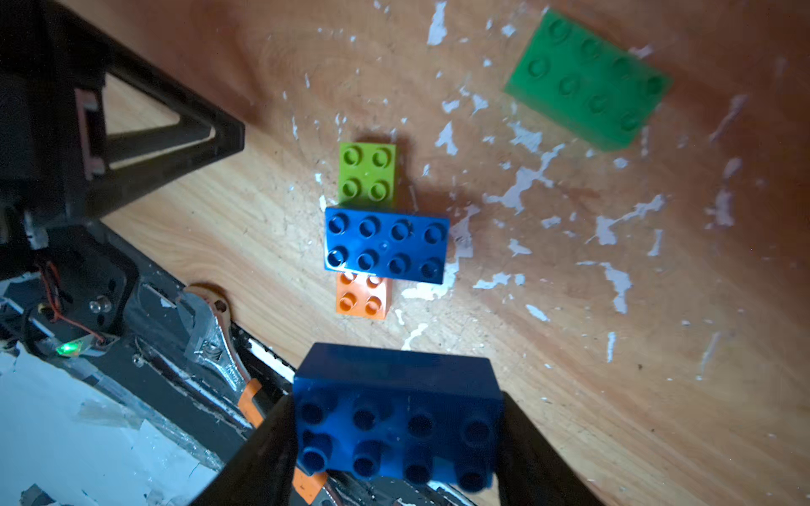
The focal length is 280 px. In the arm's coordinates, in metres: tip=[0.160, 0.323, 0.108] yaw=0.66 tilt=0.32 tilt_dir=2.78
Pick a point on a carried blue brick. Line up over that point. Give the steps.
Carried blue brick: pixel (397, 395)
Going straight down, the gripper lands at: (399, 409)
Error right in the image ≈ 0.001 m
Error up in the image ≈ 0.012 m
Image right, in the arm's axes = (cos(yaw), sin(yaw)) = (cos(0.66), sin(0.66)) = (0.790, 0.613)
Image up, in the arm's axes = (-sin(yaw), cos(yaw)) = (-0.613, 0.790)
Move = error right × image right + error up × image up = 0.001 × (0.790, 0.613) + 0.012 × (-0.613, 0.790) = (-0.007, 0.010) m
New position = tip + move = (0.160, 0.323) + (-0.007, 0.010) = (0.153, 0.333) m
Length of the move = √((-0.007)² + 0.010²) = 0.012 m
Already lined up (within 0.02 m)? 0.012 < 0.02, so yes
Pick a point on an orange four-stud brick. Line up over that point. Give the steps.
Orange four-stud brick: pixel (363, 298)
Going straight down, the gripper lands at: (399, 409)
Error right in the image ≈ -0.034 m
Error up in the image ≈ 0.008 m
Image right, in the arm's axes = (cos(yaw), sin(yaw)) = (cos(0.66), sin(0.66)) = (0.790, 0.613)
Image up, in the arm's axes = (-sin(yaw), cos(yaw)) = (-0.613, 0.790)
Move = error right × image right + error up × image up = -0.034 × (0.790, 0.613) + 0.008 × (-0.613, 0.790) = (-0.032, -0.015) m
New position = tip + move = (0.160, 0.323) + (-0.032, -0.015) = (0.128, 0.308) m
Length of the move = √((-0.032)² + (-0.015)²) = 0.035 m
Already lined up (within 0.02 m)? 0.035 ≥ 0.02, so no
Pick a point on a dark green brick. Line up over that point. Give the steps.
Dark green brick: pixel (587, 81)
Going straight down, the gripper lands at: (399, 409)
Error right in the image ≈ 0.075 m
Error up in the image ≈ 0.114 m
Image right, in the arm's axes = (cos(yaw), sin(yaw)) = (cos(0.66), sin(0.66)) = (0.790, 0.613)
Image up, in the arm's axes = (-sin(yaw), cos(yaw)) = (-0.613, 0.790)
Move = error right × image right + error up × image up = 0.075 × (0.790, 0.613) + 0.114 × (-0.613, 0.790) = (-0.011, 0.136) m
New position = tip + move = (0.160, 0.323) + (-0.011, 0.136) = (0.149, 0.459) m
Length of the move = √((-0.011)² + 0.136²) = 0.136 m
Already lined up (within 0.02 m)? 0.136 ≥ 0.02, so no
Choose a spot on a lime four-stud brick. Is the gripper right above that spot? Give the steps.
Lime four-stud brick: pixel (368, 173)
Going straight down, the gripper lands at: (399, 409)
Error right in the image ≈ -0.031 m
Error up in the image ≈ 0.076 m
Image right, in the arm's axes = (cos(yaw), sin(yaw)) = (cos(0.66), sin(0.66)) = (0.790, 0.613)
Image up, in the arm's axes = (-sin(yaw), cos(yaw)) = (-0.613, 0.790)
Move = error right × image right + error up × image up = -0.031 × (0.790, 0.613) + 0.076 × (-0.613, 0.790) = (-0.071, 0.041) m
New position = tip + move = (0.160, 0.323) + (-0.071, 0.041) = (0.089, 0.364) m
Length of the move = √((-0.071)² + 0.041²) = 0.082 m
Lined up (within 0.02 m)? 0.082 ≥ 0.02, so no
